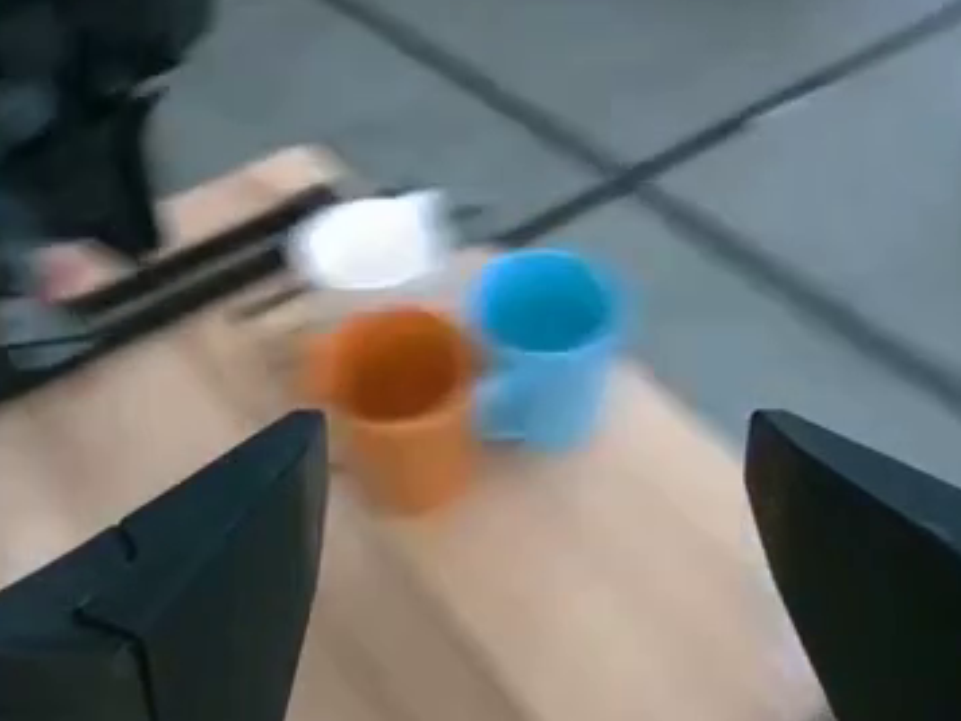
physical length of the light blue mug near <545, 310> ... 118 mm
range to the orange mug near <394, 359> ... 503 mm
